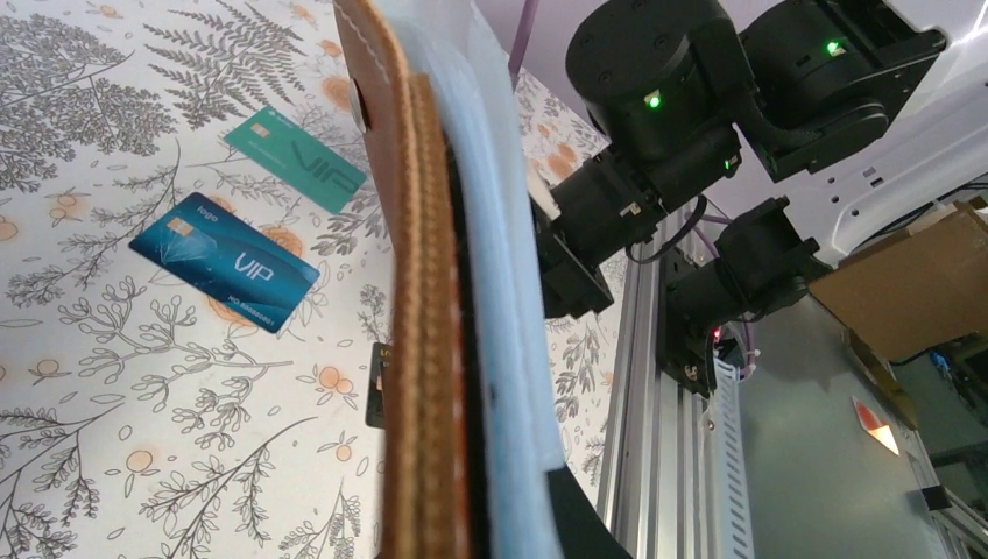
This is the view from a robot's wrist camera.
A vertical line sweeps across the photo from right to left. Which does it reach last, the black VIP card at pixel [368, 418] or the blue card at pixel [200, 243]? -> The blue card
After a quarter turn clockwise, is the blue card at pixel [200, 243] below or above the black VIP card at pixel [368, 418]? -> Above
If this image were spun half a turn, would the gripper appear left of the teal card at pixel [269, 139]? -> Yes
